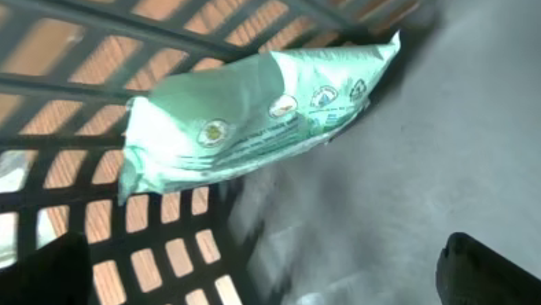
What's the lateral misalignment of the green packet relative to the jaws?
left: 1.2 cm

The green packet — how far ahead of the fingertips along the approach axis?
7.9 cm

